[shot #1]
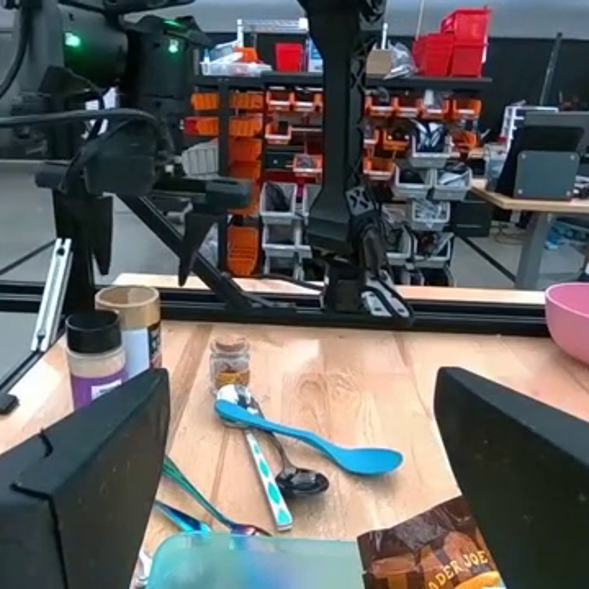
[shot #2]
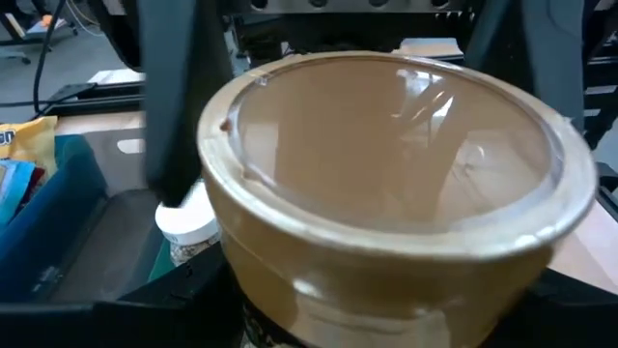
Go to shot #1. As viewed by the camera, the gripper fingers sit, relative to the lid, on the right.
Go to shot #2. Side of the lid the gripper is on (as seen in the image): left
